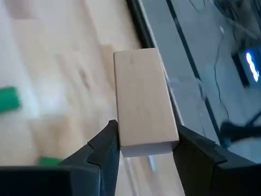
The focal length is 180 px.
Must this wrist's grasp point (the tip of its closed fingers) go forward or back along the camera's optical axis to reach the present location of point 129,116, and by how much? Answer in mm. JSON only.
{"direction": "back", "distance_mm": 18}

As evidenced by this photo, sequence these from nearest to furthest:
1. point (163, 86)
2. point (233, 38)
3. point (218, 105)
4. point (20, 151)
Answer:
point (163, 86)
point (20, 151)
point (218, 105)
point (233, 38)

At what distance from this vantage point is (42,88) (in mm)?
264

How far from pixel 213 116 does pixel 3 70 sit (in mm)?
2044

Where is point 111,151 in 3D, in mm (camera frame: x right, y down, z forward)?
(-8, 23, 76)

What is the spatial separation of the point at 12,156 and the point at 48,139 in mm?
47

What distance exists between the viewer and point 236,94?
2.279 m

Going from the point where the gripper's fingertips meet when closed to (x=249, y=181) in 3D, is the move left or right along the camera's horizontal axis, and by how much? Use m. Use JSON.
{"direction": "right", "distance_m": 0.018}

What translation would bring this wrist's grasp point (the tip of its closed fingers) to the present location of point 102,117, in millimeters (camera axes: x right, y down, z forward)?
(-59, 15, 199)

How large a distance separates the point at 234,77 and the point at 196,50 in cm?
74.1

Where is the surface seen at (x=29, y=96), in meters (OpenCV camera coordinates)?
(-0.147, -0.002, 0.254)

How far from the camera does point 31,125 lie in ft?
0.814

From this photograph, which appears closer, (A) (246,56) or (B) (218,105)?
(B) (218,105)

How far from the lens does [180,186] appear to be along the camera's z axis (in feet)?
1.227

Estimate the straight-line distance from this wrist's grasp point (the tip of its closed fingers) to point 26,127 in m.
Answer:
0.207

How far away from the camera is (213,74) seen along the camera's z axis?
6.908 ft

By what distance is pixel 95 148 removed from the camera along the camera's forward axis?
2.77 inches

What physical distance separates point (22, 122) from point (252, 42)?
3067 mm

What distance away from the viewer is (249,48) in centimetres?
235.5

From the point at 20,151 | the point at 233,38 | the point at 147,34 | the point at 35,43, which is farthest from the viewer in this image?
the point at 233,38

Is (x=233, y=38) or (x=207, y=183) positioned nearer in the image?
(x=207, y=183)

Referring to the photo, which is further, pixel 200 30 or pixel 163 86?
pixel 200 30

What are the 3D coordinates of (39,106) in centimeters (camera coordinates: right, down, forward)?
(-13.5, 1.3, 25.8)

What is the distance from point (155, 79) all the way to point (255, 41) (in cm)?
312.2

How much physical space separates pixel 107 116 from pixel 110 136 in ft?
0.761

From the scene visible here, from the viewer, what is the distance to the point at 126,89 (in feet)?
0.323

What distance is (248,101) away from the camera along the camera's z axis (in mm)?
2409
